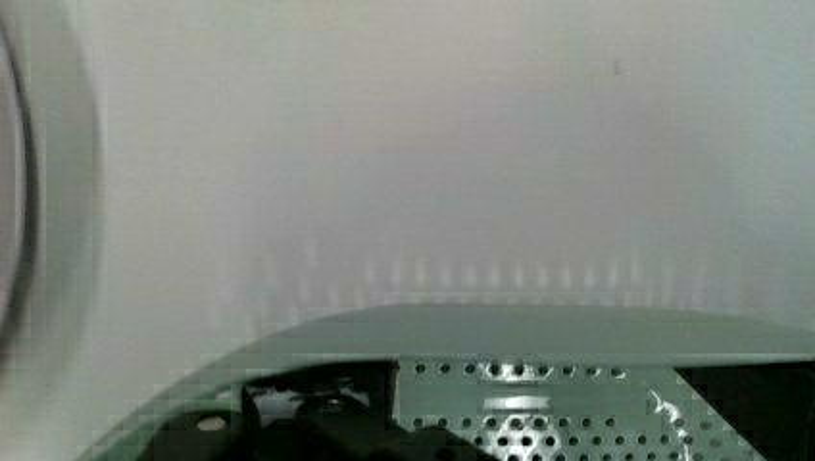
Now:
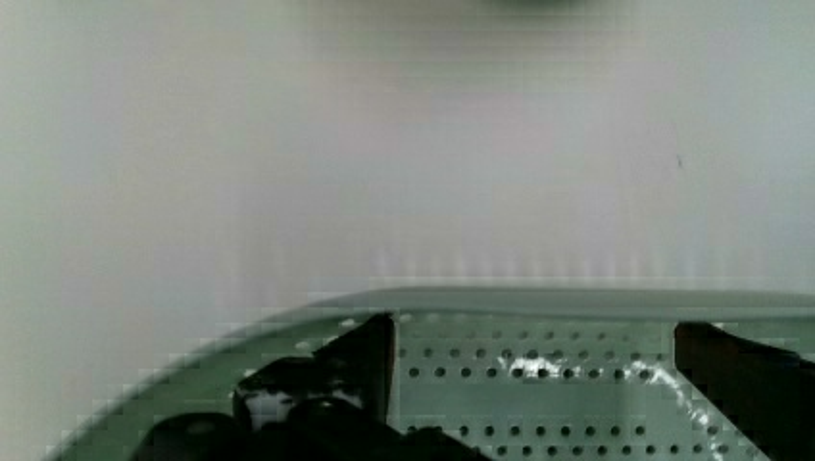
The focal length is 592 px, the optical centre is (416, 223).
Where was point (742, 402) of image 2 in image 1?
on the gripper
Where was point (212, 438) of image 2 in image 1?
on the gripper
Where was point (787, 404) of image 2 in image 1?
on the gripper
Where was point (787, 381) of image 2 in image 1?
on the gripper
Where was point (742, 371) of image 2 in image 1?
on the gripper
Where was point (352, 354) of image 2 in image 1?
on the gripper
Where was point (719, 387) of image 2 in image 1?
on the gripper
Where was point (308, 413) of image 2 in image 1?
on the gripper
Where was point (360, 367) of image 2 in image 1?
on the gripper
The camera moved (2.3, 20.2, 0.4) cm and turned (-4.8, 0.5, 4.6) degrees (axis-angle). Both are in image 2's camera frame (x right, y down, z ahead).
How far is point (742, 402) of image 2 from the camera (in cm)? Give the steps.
Same point in image 1: it moves with the camera, so can't triangulate
Estimated depth ≈ 13.8 cm
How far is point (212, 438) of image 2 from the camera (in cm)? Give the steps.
Same point in image 1: it moves with the camera, so can't triangulate
Estimated depth ≈ 9.3 cm
